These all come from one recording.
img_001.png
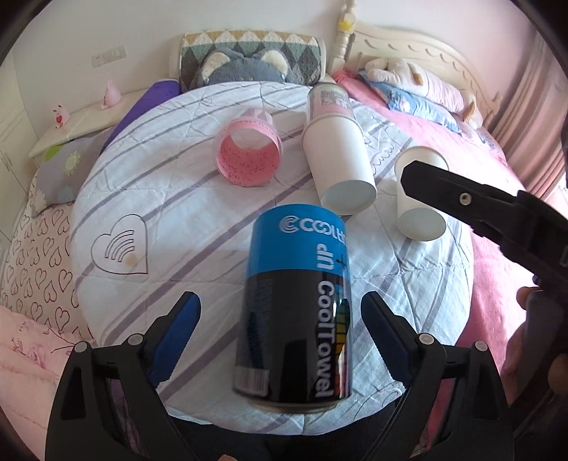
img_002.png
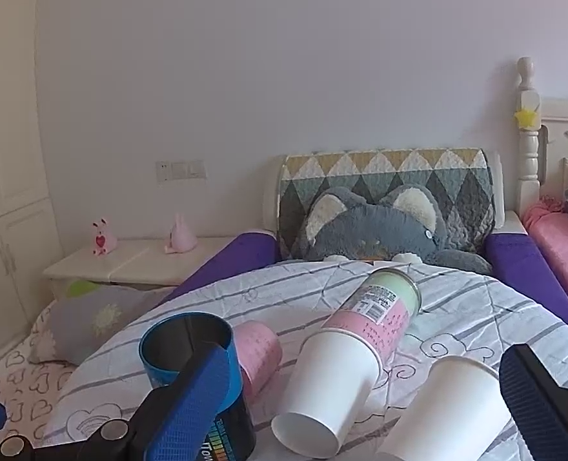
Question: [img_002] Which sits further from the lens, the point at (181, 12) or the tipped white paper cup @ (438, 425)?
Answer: point at (181, 12)

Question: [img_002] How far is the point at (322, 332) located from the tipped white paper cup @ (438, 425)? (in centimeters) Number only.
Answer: 13.3

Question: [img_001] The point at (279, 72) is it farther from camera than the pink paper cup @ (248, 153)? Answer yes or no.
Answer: yes

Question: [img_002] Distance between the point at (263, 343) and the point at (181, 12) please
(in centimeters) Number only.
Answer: 148.5

